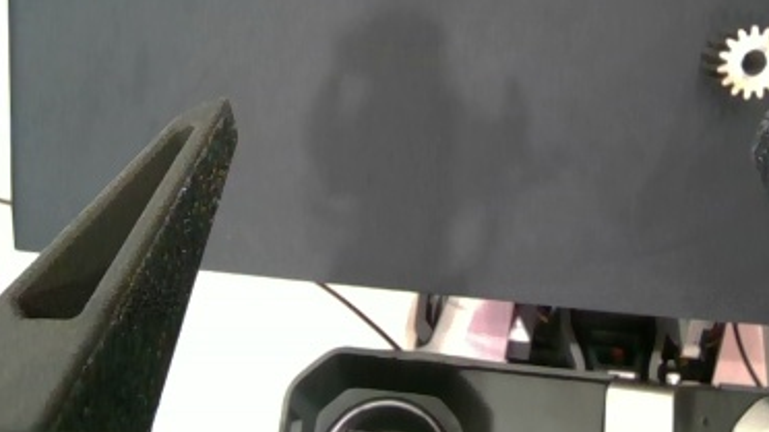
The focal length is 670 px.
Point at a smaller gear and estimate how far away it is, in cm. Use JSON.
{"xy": [745, 58], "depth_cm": 39.7}
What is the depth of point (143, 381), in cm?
8.5
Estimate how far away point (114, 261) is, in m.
0.09
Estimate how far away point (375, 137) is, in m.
0.41
